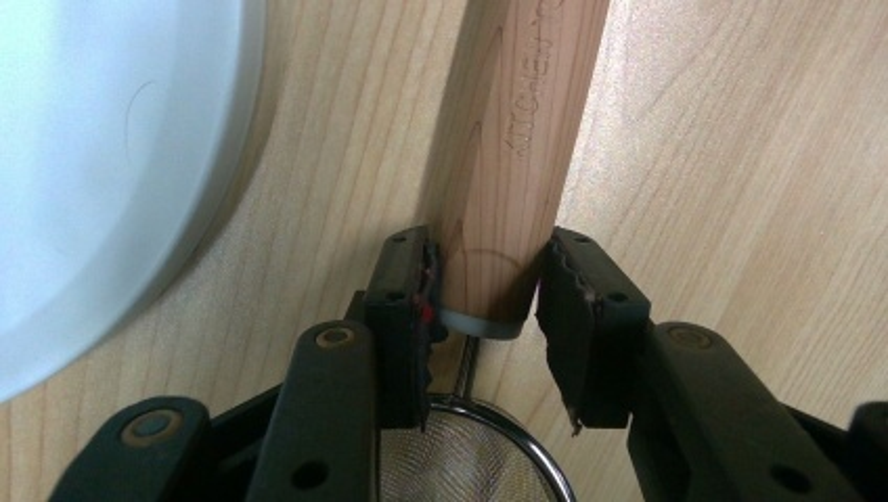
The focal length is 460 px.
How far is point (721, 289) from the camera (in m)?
0.124
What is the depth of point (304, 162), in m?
0.106
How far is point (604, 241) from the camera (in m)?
0.117
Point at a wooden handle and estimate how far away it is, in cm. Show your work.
Location: (507, 180)
Edge pixels: (463, 148), (566, 175)
Apparent size = √((566 - 463)² + (175 - 148)²) = 106 px
Real size ≈ 2.0 cm
Distance = focal length × real size / apparent size = 460 × 2.0 / 106 = 8.7 cm
